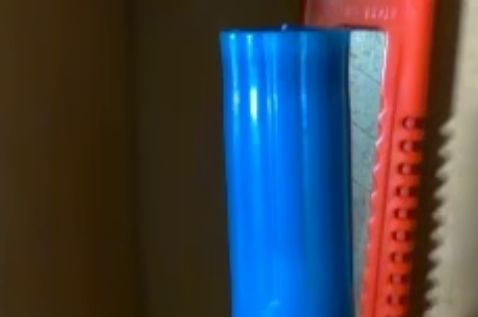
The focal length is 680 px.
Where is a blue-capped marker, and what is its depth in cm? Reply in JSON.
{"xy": [287, 63], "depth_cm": 6.7}
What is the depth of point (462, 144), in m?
0.125
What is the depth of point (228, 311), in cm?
14.3
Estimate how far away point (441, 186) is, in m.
0.127
